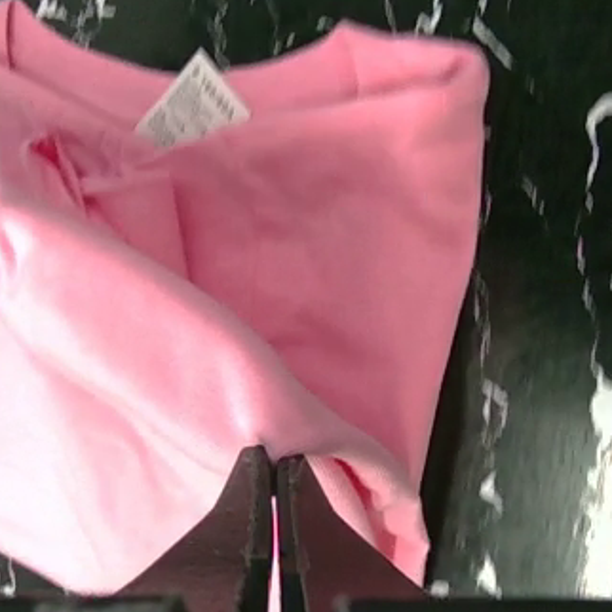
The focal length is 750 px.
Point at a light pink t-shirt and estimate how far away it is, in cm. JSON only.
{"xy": [295, 244], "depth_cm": 25.4}
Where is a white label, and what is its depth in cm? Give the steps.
Position in the image: (196, 103)
Edges: (162, 145), (225, 82)
Span in pixels = sqrt((225 - 162)^2 + (145 - 82)^2) = 89 px
Actual span: about 3.3 cm
Distance from the camera = focal length * actual span / span in pixels = 750 * 3.3 / 89 = 27.8 cm
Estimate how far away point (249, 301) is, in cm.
26.0
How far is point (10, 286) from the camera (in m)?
0.186
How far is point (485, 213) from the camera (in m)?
0.240
